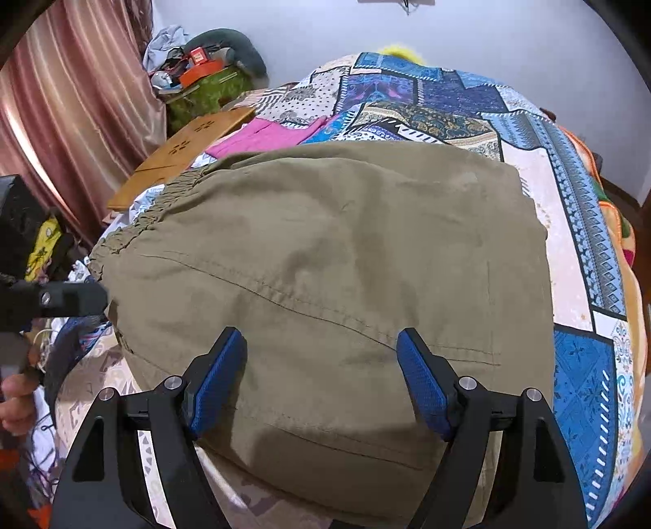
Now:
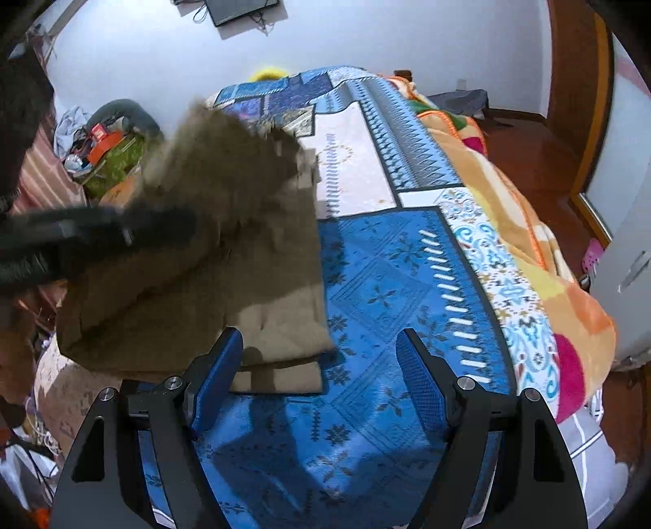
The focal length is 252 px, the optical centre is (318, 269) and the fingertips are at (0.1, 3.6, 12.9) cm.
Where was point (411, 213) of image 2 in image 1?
[599, 345]
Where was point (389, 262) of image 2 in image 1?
[582, 404]
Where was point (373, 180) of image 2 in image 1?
[574, 279]
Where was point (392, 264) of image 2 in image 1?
[583, 406]
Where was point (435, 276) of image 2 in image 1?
[600, 427]
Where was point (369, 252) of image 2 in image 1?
[573, 386]
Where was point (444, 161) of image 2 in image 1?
[619, 281]
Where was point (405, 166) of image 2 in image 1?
[595, 272]
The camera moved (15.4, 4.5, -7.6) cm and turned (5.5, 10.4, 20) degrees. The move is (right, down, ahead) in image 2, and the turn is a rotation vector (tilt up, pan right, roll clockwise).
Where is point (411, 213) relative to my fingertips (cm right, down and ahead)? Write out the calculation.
Same point in image 1: (599, 345)
Lens distortion: too large to triangulate
Depth by eye ≈ 22.2 cm
Right of the camera ≈ 8.7 cm
Down from the camera ≈ -5.3 cm
From the fingertips = (right, down, depth) − fingertips = (8.7, -5.3, 22.2) − (0.1, 3.6, 12.9) = (8.6, -8.9, 9.3) cm
Between the fingers? no
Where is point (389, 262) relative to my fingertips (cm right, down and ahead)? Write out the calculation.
Same point in image 1: (582, 404)
Lens distortion: too large to triangulate
Depth by eye ≈ 19.1 cm
Right of the camera ≈ 5.6 cm
Down from the camera ≈ -0.6 cm
From the fingertips = (right, down, depth) − fingertips = (5.6, -0.6, 19.1) − (0.1, 3.6, 12.9) = (5.5, -4.2, 6.2) cm
Between the fingers? no
